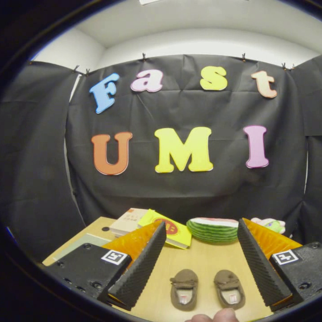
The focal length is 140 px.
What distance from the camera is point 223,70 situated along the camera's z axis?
73.1 cm

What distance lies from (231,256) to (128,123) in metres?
1.024

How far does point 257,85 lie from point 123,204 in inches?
52.12

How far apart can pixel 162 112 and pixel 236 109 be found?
1.541ft

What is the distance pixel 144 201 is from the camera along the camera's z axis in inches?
35.78

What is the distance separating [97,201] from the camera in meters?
0.994

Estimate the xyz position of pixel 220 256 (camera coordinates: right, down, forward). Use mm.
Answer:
(221, 491, 457)

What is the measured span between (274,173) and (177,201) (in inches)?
26.57

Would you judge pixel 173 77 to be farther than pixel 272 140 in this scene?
Yes

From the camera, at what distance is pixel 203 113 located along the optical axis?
810 mm

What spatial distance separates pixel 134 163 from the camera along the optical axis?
915 millimetres

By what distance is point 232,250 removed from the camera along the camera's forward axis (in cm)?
48.1

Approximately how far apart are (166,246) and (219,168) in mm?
594

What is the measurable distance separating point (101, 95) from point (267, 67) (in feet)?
4.261

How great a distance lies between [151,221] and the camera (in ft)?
2.158

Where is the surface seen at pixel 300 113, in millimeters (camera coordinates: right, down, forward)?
(948, -418, 601)

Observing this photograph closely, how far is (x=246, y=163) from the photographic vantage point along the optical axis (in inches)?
29.73

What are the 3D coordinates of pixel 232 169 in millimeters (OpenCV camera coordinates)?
(421, 57, 776)

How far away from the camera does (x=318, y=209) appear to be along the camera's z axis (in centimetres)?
45.1

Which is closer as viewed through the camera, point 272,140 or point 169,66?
point 272,140
